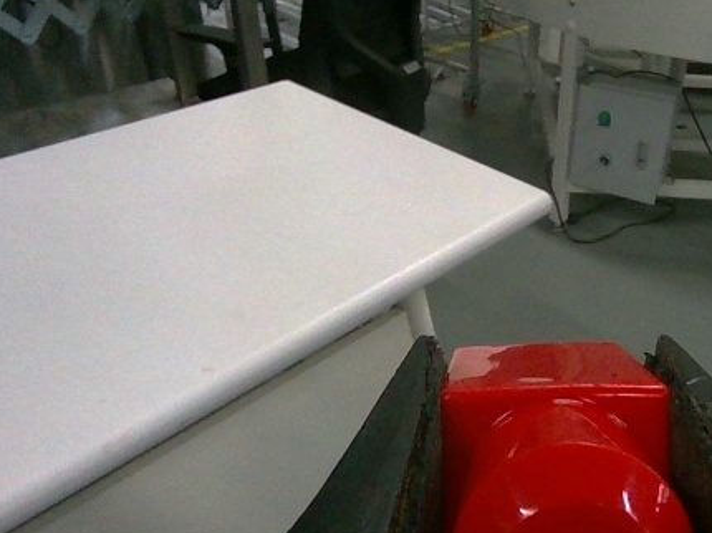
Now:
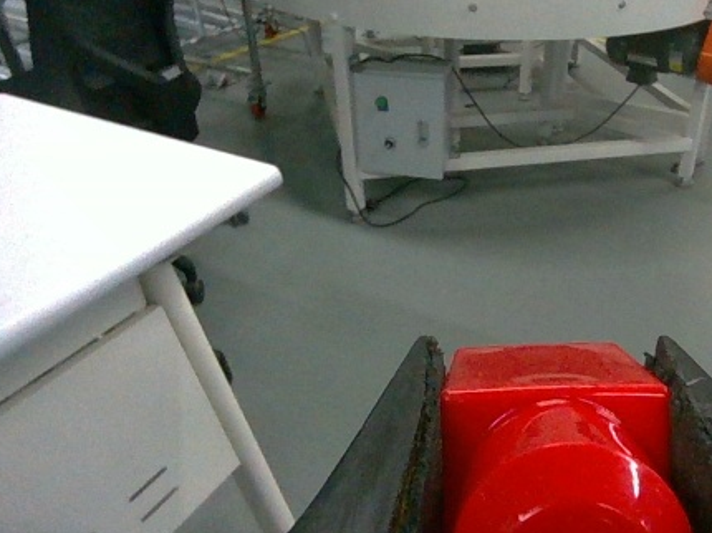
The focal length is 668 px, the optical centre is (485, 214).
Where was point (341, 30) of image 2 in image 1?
[575, 40]
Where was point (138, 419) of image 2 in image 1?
hidden
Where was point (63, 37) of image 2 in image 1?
[328, 26]
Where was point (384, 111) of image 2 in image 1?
[605, 127]
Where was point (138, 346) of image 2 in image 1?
[381, 349]
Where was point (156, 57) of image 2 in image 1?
[398, 50]
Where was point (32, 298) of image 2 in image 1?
[322, 302]
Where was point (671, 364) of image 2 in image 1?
on the gripper
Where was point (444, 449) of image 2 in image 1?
on the gripper
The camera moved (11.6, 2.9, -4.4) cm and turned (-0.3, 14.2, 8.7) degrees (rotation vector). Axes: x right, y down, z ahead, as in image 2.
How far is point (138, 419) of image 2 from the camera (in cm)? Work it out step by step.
Match in image 1: hidden, so can't triangulate
Estimated depth ≈ 74.8 cm
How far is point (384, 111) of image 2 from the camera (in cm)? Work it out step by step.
Match in image 1: (605, 127)
Lens distortion: small
Corrected for the turn = (605, 127) rotated by (0.3, -14.2, -8.7) degrees = (424, 120)
Parallax in x = 424 - 384 = 40 px
Pixels from centre = 424 - 485 = -61 px
Depth = (focal length × move right - pixels from centre × move ahead) / parallax = (668 × 11.6 - (-61) × (-4.4)) / 40 = (7748.8 - 268.4) / 40 = 7480.4 / 40 = 187.0 cm
